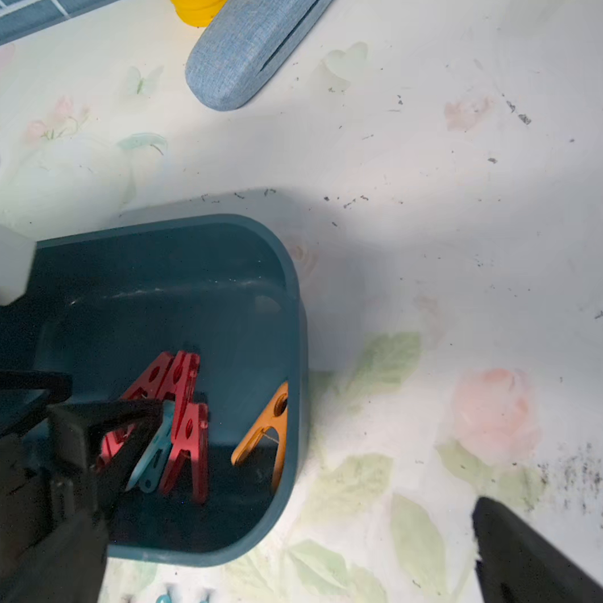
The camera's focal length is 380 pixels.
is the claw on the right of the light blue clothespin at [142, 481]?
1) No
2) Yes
2)
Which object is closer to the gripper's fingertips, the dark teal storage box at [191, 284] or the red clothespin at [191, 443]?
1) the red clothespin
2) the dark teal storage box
1)
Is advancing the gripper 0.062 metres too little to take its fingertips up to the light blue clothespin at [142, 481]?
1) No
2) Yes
2)
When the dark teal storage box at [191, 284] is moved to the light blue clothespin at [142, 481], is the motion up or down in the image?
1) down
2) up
1)
